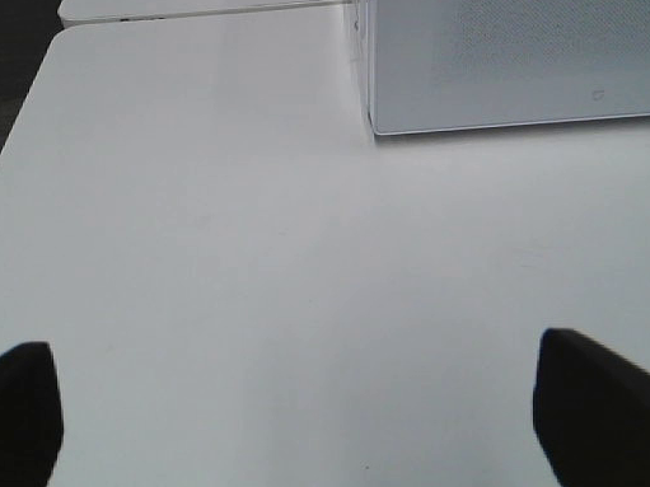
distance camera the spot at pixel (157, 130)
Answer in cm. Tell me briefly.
Relative to the camera, the spot at pixel (157, 130) sits at a depth of 57.1 cm.

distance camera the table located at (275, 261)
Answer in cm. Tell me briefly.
Relative to the camera, the table located at (275, 261) sits at a depth of 46.4 cm.

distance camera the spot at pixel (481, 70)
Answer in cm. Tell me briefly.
Relative to the camera, the spot at pixel (481, 70) sits at a depth of 48.3 cm.

